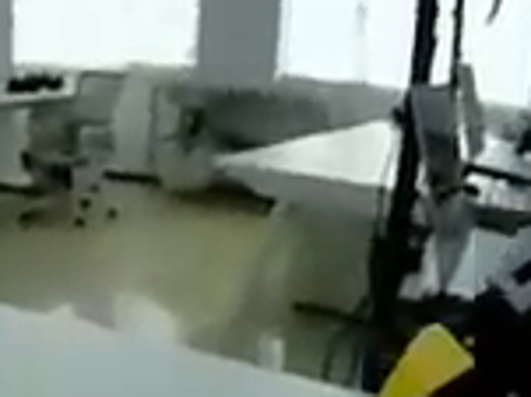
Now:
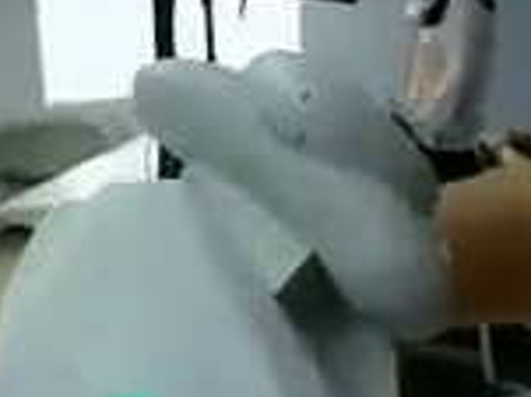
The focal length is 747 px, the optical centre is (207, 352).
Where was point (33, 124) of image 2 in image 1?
[258, 92]
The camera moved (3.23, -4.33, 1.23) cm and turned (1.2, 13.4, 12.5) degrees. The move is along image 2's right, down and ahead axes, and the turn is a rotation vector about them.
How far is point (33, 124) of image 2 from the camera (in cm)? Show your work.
In image 1: (258, 92)
Lens distortion: too large to triangulate
Depth ~ 458.1 cm
